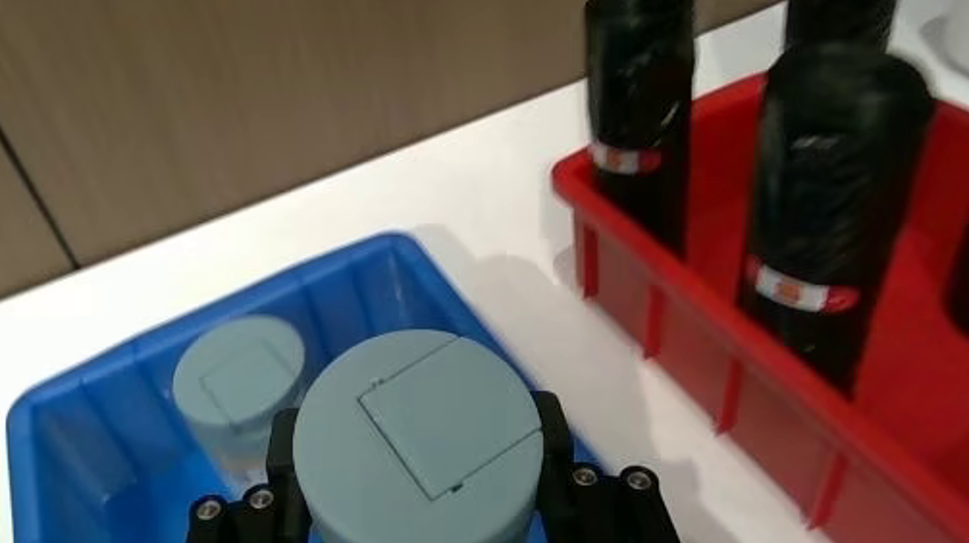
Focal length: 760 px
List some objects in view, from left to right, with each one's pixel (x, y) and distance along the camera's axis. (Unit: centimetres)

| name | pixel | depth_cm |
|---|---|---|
| white cylindrical container | [228, 387] | 26.3 |
| black bottle | [842, 129] | 20.5 |

